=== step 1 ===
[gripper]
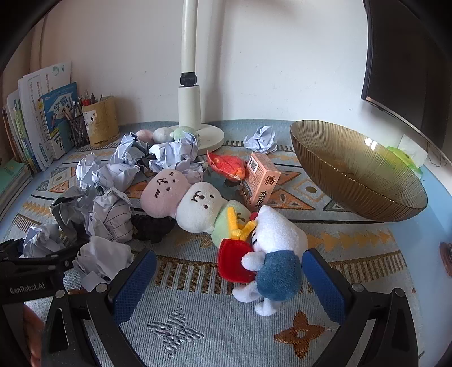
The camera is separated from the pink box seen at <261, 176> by seventeen centimetres.
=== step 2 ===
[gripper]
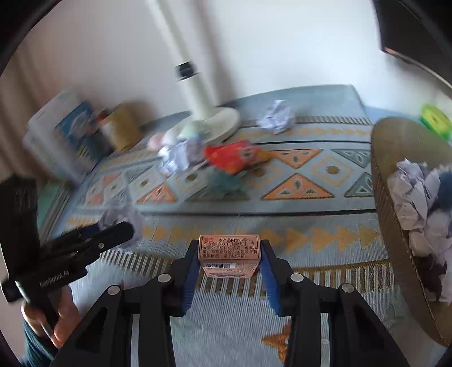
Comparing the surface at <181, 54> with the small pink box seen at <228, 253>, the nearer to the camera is the small pink box seen at <228, 253>.
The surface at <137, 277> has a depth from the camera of eighteen centimetres.
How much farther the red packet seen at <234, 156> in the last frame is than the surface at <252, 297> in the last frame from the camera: six centimetres.
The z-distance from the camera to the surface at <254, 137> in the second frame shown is twenty-eight centimetres.
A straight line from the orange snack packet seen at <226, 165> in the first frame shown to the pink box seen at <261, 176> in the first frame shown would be four centimetres long.
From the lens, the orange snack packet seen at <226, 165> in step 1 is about twenty centimetres away.
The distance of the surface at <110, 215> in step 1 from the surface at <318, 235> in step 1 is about twenty-three centimetres.
